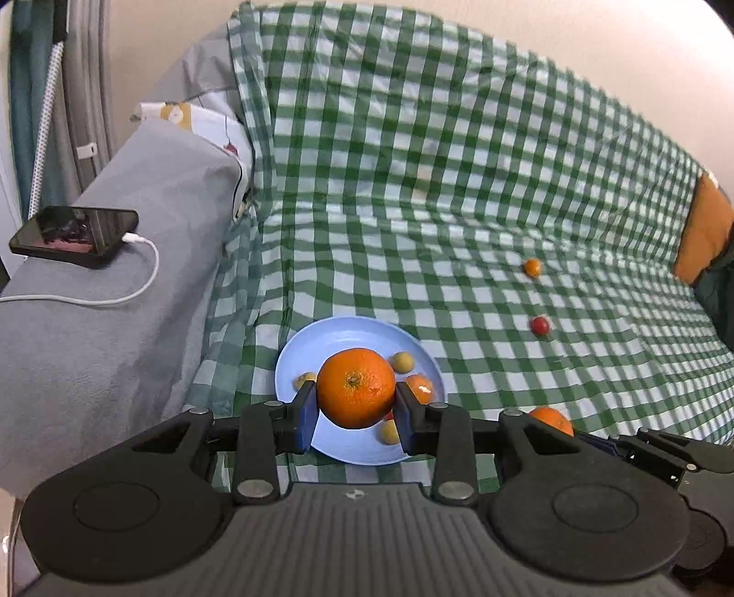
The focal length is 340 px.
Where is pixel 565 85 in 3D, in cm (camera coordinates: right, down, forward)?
(49.2, -52.4, 56.8)

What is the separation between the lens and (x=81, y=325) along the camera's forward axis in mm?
206

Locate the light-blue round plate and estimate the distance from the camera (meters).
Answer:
[349,333], 0.440 meters

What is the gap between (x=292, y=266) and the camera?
50.9 cm

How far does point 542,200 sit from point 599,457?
2.735 ft

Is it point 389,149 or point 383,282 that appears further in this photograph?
point 389,149

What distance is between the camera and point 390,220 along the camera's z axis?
66.2 centimetres

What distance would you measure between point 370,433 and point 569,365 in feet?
1.191

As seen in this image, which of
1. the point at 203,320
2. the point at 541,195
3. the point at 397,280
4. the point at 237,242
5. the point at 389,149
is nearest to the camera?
the point at 203,320

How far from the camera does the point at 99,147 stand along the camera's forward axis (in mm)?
661

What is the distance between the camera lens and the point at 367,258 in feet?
1.870

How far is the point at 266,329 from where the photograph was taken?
0.405 metres

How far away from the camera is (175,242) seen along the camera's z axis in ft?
1.093

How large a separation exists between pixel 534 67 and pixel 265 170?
25.03 inches

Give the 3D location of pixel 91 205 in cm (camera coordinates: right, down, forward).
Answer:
(-30.6, -11.6, 29.1)

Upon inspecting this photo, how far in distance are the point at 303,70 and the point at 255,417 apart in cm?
65.4

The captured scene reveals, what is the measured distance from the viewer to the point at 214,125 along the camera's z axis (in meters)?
0.519

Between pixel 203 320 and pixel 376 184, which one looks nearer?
pixel 203 320

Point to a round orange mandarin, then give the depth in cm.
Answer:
(356, 387), 13.2 cm
